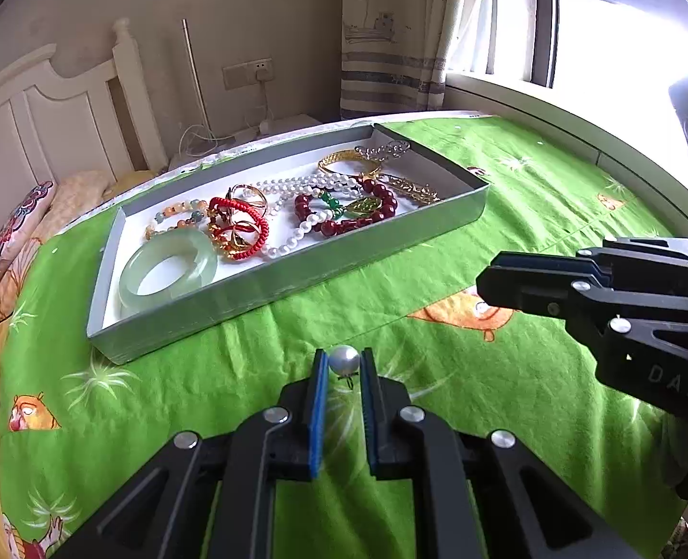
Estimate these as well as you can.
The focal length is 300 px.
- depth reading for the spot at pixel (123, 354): 13.4 cm
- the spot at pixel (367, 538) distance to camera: 8.5 cm
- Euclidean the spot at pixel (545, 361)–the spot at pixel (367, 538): 12.7 cm
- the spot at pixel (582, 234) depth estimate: 20.3 cm
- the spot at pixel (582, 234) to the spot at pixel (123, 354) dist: 36.3 cm
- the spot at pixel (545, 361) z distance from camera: 13.2 cm
